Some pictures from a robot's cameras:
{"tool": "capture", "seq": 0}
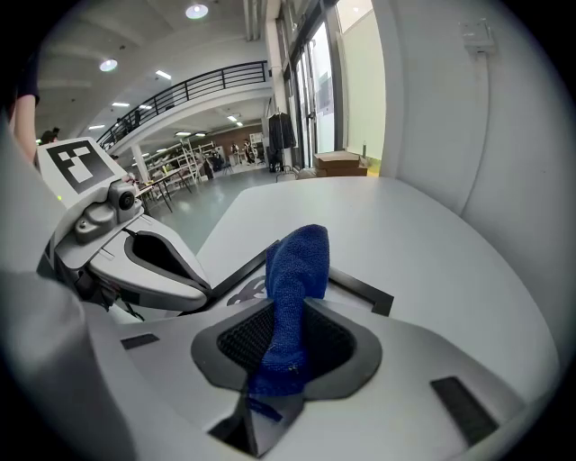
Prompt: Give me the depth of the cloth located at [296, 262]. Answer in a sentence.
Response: Looking through the camera, the cloth located at [296, 262] is about 11.1 cm away.

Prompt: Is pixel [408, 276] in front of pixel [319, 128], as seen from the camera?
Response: Yep

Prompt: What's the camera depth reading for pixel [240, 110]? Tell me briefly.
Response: Pixel [240, 110] is at a depth of 343.2 cm.

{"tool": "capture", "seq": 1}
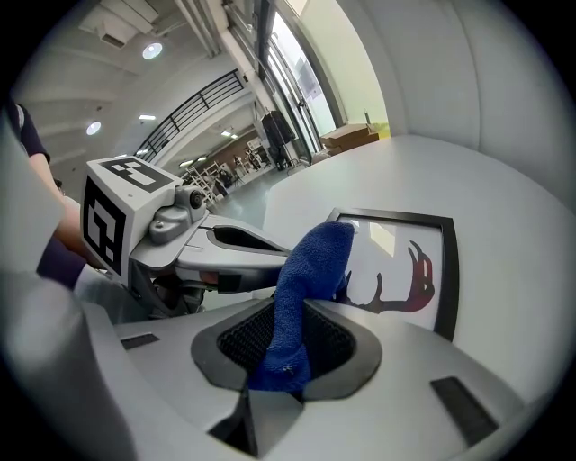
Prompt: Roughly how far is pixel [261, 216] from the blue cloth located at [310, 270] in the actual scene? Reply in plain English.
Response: Straight-line distance, pixel [261, 216] to the blue cloth located at [310, 270]: 229.8 cm.

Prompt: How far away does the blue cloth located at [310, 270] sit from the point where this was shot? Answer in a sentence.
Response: The range from the camera to the blue cloth located at [310, 270] is 10.3 cm.

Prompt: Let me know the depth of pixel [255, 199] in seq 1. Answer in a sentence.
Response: The distance between the camera and pixel [255, 199] in seq 1 comes out to 308.7 cm.

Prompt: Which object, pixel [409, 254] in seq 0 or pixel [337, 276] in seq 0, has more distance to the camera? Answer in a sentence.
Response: Of pixel [409, 254] in seq 0 and pixel [337, 276] in seq 0, the more distant from the viewpoint is pixel [409, 254] in seq 0.

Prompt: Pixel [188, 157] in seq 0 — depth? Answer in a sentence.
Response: The image puts pixel [188, 157] in seq 0 at a depth of 396.0 cm.

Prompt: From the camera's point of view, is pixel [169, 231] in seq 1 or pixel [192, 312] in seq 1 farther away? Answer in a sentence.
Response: Ranking pixel [192, 312] in seq 1 and pixel [169, 231] in seq 1 by depth, the farther comes out as pixel [192, 312] in seq 1.

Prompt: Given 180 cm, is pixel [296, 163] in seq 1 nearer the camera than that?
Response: Nope

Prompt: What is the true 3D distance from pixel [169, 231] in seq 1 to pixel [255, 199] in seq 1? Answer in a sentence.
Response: Pixel [169, 231] in seq 1 and pixel [255, 199] in seq 1 sit about 316.7 cm from each other.

